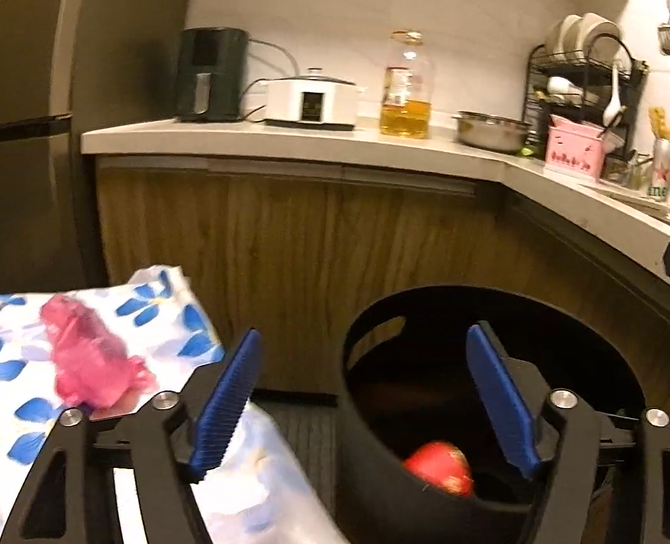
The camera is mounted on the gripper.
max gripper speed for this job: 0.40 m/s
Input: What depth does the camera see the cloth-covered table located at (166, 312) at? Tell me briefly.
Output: Somewhere near 14.2 inches.
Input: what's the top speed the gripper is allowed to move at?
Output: 0.40 m/s
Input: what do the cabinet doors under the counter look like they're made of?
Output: brown wood or wood-look panels
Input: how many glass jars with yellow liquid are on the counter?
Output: just one
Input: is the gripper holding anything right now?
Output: no, the gripper is open and its jaws aren't holding anything.
